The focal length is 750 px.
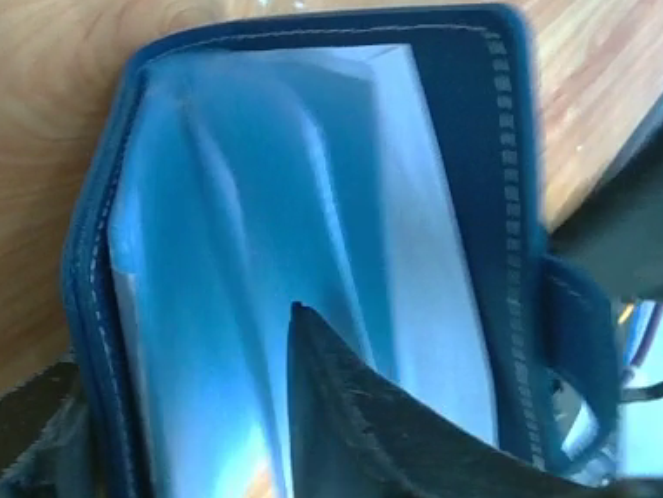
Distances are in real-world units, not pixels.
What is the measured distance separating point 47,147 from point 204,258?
36 millimetres

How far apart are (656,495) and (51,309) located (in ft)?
0.401

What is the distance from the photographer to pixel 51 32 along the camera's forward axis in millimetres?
128

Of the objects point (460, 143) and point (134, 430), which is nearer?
point (134, 430)

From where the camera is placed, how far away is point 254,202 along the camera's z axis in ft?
0.447

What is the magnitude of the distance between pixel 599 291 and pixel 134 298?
0.278 feet

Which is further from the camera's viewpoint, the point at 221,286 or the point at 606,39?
the point at 606,39

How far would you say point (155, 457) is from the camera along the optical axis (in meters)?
0.114

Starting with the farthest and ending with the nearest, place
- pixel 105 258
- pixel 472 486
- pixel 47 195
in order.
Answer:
pixel 47 195, pixel 105 258, pixel 472 486

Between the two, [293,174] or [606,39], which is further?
[606,39]

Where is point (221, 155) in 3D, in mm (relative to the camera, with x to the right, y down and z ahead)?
(-20, -16, 132)

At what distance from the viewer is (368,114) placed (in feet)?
0.456

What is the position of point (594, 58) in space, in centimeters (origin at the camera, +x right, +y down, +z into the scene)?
(12.7, -9.4, 38.9)

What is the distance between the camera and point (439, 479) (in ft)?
0.246

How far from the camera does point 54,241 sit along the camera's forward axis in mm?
136

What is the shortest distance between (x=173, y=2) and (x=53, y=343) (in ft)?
0.241

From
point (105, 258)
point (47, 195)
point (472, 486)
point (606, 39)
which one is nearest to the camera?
point (472, 486)

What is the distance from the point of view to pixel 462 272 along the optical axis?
151 mm

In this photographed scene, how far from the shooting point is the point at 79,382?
100 mm

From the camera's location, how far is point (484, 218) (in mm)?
147

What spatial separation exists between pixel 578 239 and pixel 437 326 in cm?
3.1

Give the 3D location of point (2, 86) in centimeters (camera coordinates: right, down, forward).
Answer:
(-5.6, -2.8, 12.2)

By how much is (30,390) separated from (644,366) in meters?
0.562
